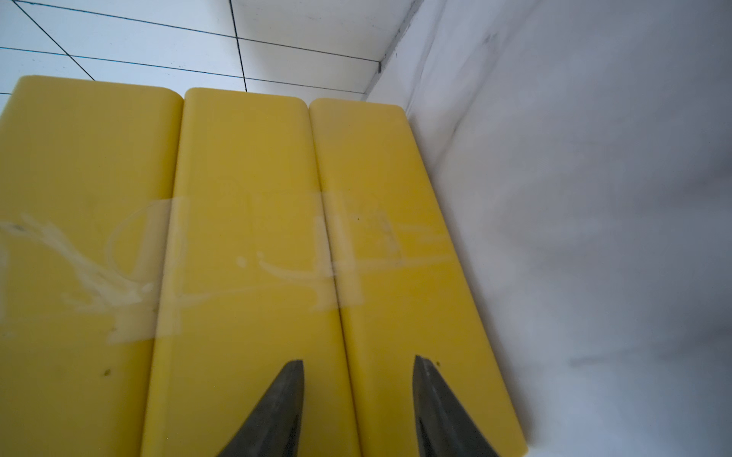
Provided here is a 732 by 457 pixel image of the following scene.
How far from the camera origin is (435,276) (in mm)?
129

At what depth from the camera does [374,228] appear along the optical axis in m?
0.132

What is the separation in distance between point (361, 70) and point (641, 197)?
262 mm

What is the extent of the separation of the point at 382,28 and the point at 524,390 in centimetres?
26.5

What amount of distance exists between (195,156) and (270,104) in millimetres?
53

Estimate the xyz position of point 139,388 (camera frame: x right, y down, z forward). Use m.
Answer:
(-0.074, 0.051, 0.087)

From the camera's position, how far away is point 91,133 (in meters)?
0.114

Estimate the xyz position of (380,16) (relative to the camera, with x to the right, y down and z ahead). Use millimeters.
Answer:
(19, -167, 216)

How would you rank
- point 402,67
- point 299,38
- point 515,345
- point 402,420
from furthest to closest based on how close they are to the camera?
point 299,38, point 402,67, point 515,345, point 402,420

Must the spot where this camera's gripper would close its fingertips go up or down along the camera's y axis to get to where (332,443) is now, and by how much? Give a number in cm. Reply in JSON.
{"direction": "down", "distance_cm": 2.2}

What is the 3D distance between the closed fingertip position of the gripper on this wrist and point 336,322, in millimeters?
22

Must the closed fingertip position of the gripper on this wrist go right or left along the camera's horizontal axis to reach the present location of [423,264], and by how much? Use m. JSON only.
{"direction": "right", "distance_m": 0.033}

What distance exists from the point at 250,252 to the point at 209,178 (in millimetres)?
41

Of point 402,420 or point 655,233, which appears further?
point 402,420

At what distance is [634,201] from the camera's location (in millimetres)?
77

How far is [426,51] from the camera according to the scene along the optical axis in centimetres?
17.6

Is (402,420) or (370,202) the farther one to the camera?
(370,202)

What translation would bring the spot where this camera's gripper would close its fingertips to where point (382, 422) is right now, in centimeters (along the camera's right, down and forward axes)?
(0.9, 1.8, 0.1)

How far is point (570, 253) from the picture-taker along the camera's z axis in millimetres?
95

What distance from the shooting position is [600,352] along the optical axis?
3.42 inches

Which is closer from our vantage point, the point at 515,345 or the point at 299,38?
the point at 515,345

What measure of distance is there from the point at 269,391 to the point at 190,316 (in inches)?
1.71

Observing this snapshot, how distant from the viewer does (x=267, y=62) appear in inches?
10.13

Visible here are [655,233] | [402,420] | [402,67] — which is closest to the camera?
[655,233]

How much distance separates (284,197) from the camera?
0.128 m

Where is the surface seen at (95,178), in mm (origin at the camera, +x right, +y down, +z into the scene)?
(-110, -19, 108)

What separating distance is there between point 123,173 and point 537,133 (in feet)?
0.579
